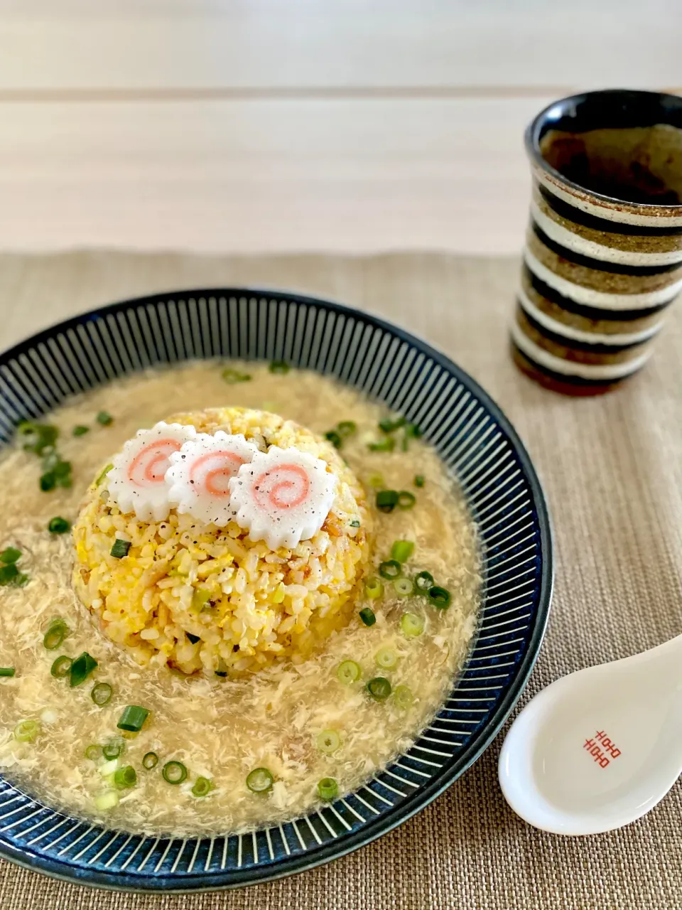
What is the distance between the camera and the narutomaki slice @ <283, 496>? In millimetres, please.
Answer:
422 mm
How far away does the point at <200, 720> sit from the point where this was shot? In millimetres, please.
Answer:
415 mm
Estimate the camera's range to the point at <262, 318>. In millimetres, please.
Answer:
521 mm
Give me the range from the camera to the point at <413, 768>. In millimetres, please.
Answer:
390 mm
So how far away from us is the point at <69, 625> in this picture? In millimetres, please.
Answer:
438 mm
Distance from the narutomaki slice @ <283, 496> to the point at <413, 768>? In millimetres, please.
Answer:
106 mm
